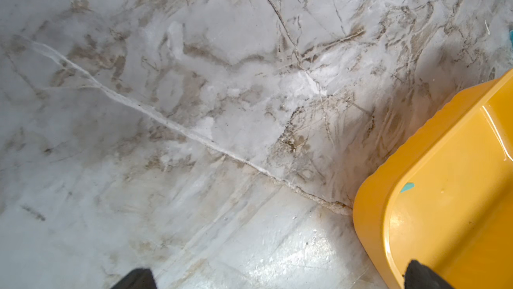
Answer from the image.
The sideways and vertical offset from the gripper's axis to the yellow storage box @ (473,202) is 224 millimeters right and 120 millimeters down.
